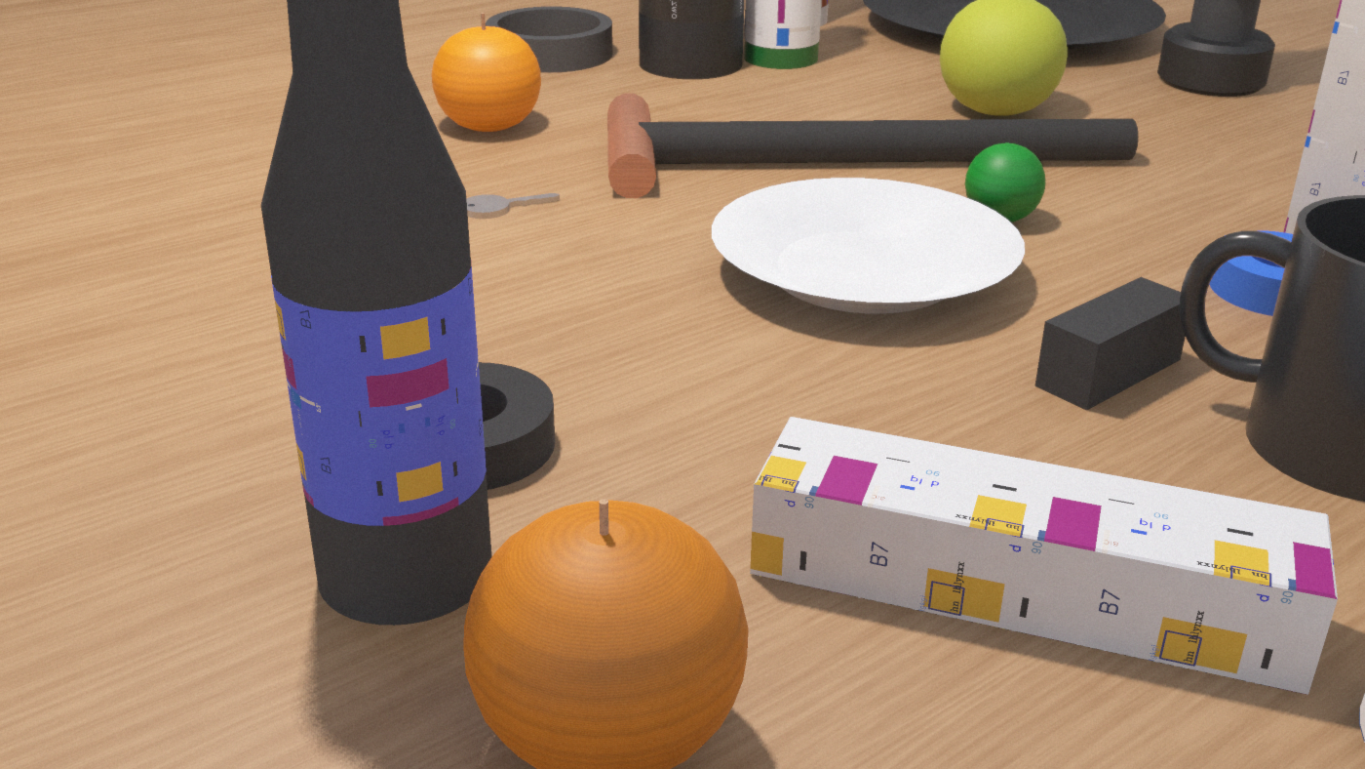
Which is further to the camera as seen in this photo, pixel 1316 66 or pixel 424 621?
pixel 1316 66

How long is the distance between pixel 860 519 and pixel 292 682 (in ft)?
0.615

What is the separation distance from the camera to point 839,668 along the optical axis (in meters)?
0.436

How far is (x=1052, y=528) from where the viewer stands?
1.434 feet

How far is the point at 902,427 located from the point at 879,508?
0.123m

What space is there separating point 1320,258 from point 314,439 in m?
0.360

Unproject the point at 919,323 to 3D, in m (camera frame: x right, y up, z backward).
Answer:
(0.112, 0.029, -0.647)

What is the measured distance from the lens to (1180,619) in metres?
0.429

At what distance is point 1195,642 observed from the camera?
431 mm

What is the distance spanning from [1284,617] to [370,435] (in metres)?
0.283

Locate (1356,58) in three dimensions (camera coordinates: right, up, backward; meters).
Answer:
(0.327, 0.158, -0.666)

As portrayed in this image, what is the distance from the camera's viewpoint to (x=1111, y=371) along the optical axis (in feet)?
1.899

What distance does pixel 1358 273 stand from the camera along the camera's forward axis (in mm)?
489

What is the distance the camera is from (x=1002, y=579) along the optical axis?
17.47 inches

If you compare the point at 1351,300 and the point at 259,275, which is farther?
the point at 259,275

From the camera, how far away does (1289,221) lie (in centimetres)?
71.9

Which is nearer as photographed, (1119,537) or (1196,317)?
(1119,537)
